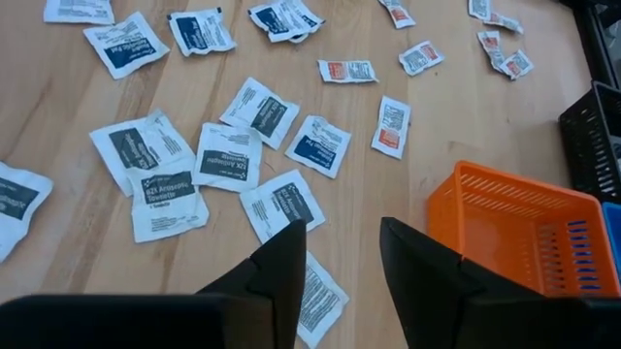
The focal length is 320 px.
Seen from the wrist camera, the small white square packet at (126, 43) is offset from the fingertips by 16.3 cm to the left.
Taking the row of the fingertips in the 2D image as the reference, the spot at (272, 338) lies below it.
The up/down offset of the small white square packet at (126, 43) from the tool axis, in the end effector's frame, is 6.8 cm up.
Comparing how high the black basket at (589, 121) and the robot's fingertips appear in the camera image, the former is higher.
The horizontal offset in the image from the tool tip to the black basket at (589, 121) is 30.0 cm to the right.
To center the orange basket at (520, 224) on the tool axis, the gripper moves 20.1 cm to the right and 10.0 cm down.
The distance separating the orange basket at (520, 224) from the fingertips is 28.8 cm.
